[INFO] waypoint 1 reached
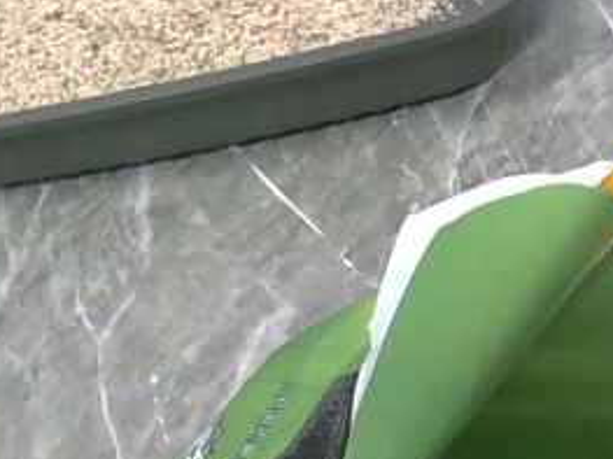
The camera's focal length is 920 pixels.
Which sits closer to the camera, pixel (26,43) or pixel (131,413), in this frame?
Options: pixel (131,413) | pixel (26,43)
pixel (131,413)
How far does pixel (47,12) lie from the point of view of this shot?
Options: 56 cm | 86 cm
56 cm
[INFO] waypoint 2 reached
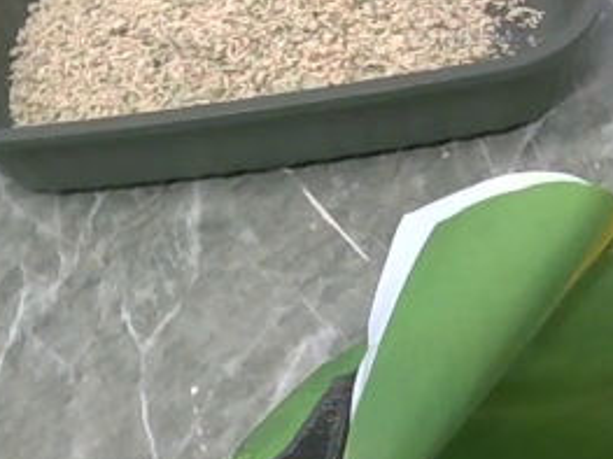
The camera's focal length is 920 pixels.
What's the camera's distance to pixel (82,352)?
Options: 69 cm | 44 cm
44 cm
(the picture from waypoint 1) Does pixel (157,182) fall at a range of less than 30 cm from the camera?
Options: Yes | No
No
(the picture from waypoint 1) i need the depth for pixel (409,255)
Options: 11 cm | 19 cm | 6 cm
11 cm
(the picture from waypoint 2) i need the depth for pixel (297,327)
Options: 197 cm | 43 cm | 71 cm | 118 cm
43 cm
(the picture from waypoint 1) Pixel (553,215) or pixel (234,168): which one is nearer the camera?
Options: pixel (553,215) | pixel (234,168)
pixel (553,215)
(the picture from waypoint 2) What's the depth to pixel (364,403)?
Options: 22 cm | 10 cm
10 cm
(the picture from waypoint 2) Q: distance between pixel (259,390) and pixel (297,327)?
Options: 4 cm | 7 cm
4 cm
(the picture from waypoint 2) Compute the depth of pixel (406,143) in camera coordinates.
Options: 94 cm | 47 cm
47 cm
